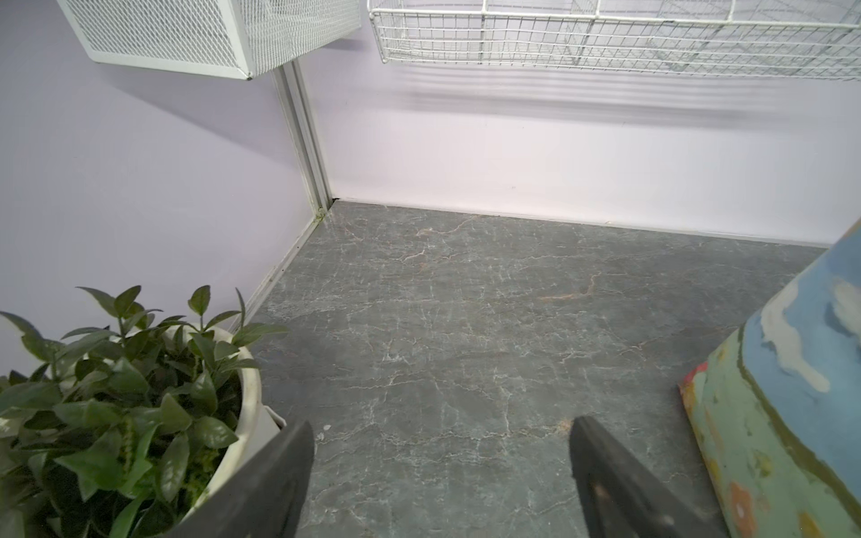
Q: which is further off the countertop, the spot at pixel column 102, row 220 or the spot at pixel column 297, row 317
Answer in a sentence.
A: It's the spot at pixel column 102, row 220.
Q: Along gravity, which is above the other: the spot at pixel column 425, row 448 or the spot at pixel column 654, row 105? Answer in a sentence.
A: The spot at pixel column 654, row 105 is higher.
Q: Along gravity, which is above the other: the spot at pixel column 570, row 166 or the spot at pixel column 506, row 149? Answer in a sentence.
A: The spot at pixel column 506, row 149 is higher.
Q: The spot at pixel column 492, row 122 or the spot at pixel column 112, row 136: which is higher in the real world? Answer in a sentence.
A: It's the spot at pixel column 112, row 136.
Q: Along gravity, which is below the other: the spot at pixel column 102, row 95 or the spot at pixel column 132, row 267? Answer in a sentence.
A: The spot at pixel column 132, row 267 is lower.
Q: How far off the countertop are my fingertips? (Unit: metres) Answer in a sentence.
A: The tips are 0.240 meters up.
